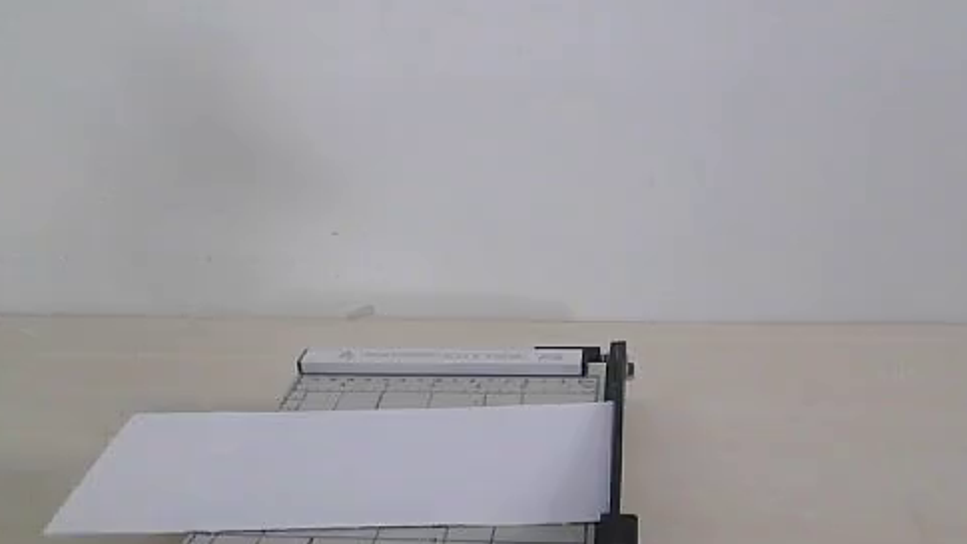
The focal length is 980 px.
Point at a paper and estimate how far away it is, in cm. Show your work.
Location: (439, 465)
Opposite edges: (87, 475), (609, 462)
Size in pixels = √((609 − 87)² + (475 − 462)²) = 522 px
Actual size ≈ 25.3 cm
Depth = focal length × actual size / size in pixels = 980 × 25.3 / 522 = 47.5 cm
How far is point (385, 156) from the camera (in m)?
0.660
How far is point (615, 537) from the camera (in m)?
0.376
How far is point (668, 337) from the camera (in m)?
0.668
